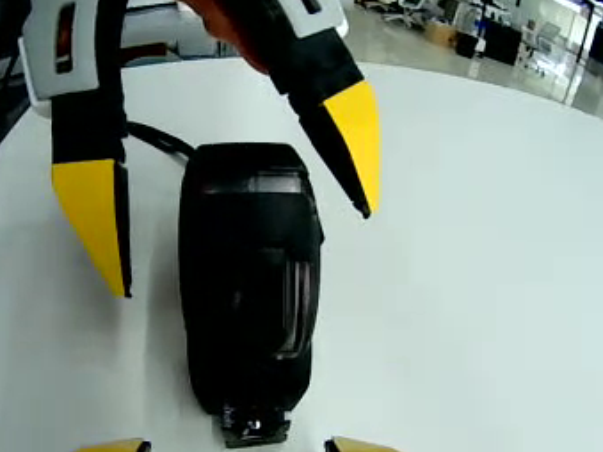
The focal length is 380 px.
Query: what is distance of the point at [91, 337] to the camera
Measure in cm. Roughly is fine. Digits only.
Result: 15
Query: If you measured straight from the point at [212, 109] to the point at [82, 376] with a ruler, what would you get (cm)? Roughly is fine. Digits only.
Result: 26
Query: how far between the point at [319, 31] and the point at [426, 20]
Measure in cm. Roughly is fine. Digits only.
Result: 544
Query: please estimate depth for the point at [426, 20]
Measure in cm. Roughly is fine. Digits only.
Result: 445
